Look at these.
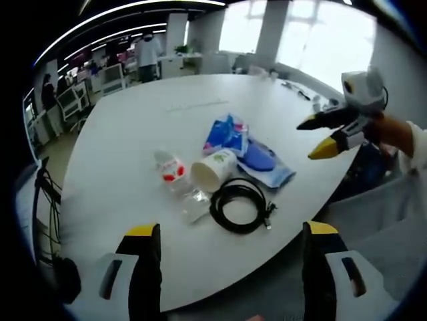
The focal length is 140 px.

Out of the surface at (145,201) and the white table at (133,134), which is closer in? surface at (145,201)
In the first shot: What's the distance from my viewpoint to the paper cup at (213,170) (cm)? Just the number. 25.0
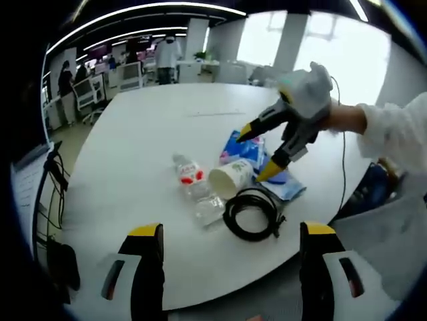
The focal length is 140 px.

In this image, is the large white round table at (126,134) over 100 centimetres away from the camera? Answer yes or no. no
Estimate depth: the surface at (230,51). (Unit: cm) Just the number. 355.6
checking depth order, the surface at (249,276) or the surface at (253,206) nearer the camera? surface at (249,276)
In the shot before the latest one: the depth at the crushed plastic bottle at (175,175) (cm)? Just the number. 24.2
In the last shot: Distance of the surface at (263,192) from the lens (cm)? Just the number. 30.2
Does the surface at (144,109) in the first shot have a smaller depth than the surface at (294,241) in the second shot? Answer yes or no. no
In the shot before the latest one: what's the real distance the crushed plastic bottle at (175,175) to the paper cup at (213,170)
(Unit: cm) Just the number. 7.1
